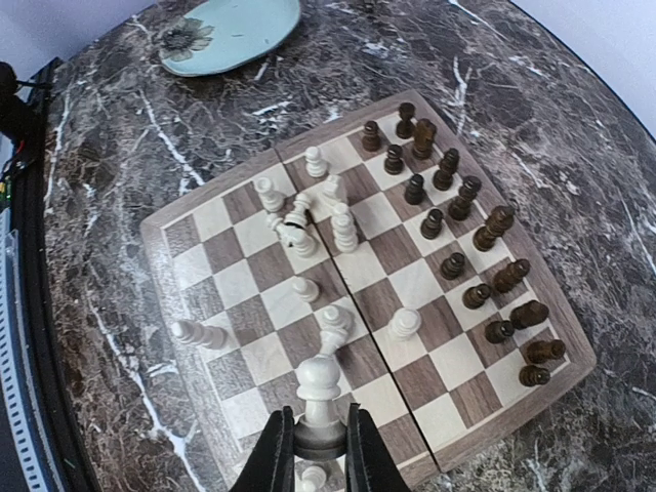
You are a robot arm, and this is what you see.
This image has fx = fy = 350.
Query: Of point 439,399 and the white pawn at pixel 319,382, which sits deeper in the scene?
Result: point 439,399
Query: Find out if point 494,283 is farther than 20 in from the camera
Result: nope
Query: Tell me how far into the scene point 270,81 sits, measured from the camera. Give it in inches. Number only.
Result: 14.3
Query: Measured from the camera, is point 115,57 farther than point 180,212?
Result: yep
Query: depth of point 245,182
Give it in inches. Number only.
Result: 11.4
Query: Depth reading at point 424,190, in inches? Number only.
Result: 10.4
